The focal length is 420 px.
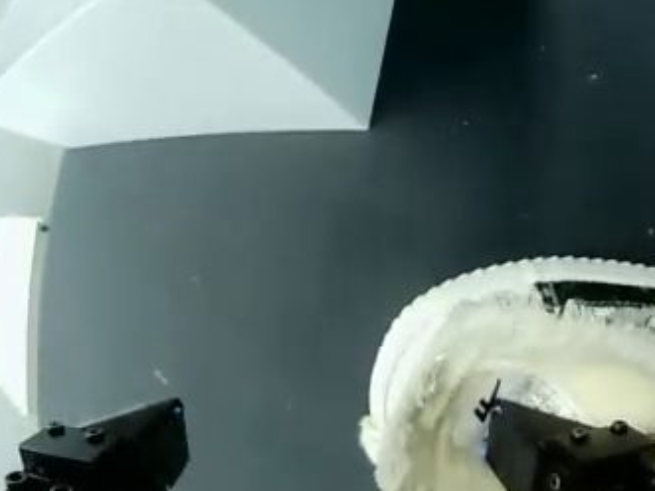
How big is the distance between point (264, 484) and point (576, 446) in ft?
0.65

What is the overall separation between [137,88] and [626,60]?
0.25 meters

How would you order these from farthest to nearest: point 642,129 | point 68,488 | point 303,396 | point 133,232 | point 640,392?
point 133,232 > point 303,396 > point 642,129 > point 640,392 > point 68,488

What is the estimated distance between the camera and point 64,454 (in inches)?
2.38

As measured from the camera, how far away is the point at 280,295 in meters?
0.23

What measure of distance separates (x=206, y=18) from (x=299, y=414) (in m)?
0.19

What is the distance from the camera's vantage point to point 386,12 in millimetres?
211

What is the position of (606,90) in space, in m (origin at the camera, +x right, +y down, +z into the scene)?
(0.129, -0.074, 0.153)

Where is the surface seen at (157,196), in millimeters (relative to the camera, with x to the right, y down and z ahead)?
(-127, -37, 294)

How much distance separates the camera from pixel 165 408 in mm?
97

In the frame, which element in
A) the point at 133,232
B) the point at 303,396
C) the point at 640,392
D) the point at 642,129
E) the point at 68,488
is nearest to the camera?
the point at 68,488

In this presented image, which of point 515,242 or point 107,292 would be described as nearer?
point 515,242

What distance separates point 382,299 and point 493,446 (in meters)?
0.10

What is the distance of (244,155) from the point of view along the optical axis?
25.3 centimetres

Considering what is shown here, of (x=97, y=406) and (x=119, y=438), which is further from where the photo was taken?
(x=97, y=406)

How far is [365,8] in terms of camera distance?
0.19 meters

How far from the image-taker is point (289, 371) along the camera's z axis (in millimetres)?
215

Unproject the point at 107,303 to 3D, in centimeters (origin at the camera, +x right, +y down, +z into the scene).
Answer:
(-18.3, 4.7, 31.2)

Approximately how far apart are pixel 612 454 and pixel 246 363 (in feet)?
0.66

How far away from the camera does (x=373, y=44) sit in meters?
0.20

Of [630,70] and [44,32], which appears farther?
[44,32]

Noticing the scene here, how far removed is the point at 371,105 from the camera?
0.694 feet

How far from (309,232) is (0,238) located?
1.10m
